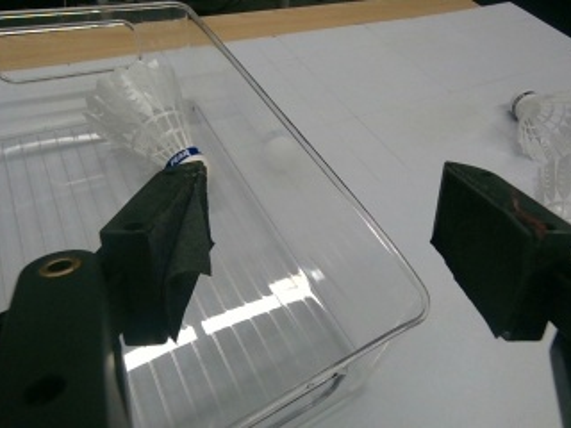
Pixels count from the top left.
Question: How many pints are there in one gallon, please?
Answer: 8 pints

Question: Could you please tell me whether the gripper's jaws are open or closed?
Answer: The gripper's jaws are open, with a wide gap between them.

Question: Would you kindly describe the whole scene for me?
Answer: Two dark gripper jaws reach into view above a white surface. A clear plastic tray on the left has a white shuttlecock with a blue band in it. More shuttlecocks are partly visible at the right edge.

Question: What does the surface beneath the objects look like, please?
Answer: It is a plain white surface, with a strip of light wood visible along the far edge.

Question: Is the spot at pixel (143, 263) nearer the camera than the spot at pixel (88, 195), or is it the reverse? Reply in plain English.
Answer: The spot at pixel (143, 263).

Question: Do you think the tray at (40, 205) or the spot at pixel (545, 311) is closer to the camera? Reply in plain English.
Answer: I'd say the spot at pixel (545, 311).

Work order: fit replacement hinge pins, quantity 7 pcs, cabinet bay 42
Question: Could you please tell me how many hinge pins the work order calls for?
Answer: 7 pcs

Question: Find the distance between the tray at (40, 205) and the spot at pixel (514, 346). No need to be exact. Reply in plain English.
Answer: Just about 29 centimeters.

